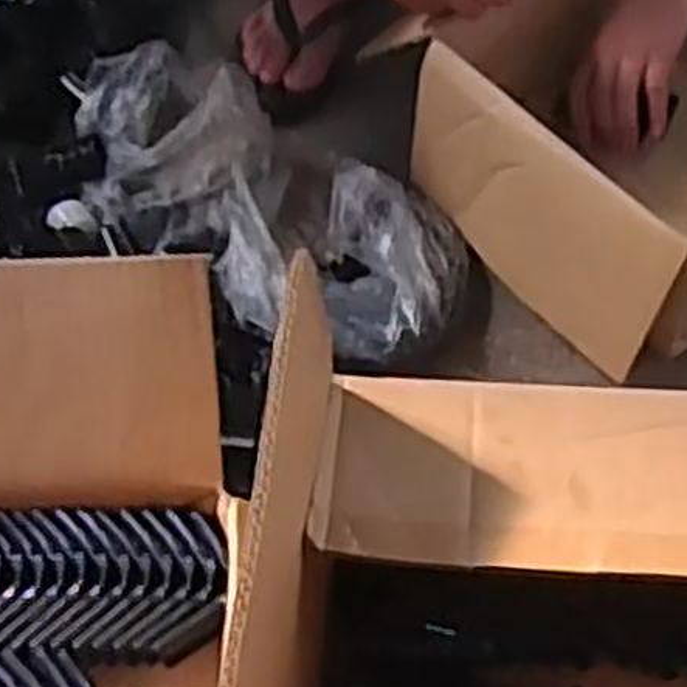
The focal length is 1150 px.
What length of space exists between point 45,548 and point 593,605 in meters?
0.34

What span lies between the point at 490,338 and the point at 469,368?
4.0 cm

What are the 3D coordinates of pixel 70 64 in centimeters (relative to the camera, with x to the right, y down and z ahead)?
(-23.8, -24.5, 104.3)

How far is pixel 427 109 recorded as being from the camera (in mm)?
881

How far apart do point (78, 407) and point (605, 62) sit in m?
0.52

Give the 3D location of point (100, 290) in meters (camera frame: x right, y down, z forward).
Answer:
(-0.134, -0.029, 0.654)

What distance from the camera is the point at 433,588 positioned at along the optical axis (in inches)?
29.20

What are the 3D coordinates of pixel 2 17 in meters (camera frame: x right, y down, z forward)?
(-0.298, -0.286, 1.053)

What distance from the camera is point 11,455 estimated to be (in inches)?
26.51

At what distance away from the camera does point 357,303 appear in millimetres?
853

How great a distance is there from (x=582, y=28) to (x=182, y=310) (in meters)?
0.48

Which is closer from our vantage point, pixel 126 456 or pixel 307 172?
pixel 126 456

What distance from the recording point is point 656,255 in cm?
75.1

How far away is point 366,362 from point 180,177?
239mm

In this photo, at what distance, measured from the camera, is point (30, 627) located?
26.30 inches

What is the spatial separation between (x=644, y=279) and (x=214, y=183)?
0.36 meters

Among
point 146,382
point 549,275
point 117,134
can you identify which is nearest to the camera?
point 146,382

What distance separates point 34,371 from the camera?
26.08 inches

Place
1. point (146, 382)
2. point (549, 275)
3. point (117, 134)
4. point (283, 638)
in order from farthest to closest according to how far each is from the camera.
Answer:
point (117, 134), point (549, 275), point (146, 382), point (283, 638)

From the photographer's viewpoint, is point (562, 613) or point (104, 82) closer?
point (562, 613)

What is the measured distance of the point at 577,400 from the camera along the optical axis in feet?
2.22

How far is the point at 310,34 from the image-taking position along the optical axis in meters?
1.02

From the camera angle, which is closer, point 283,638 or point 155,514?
point 283,638
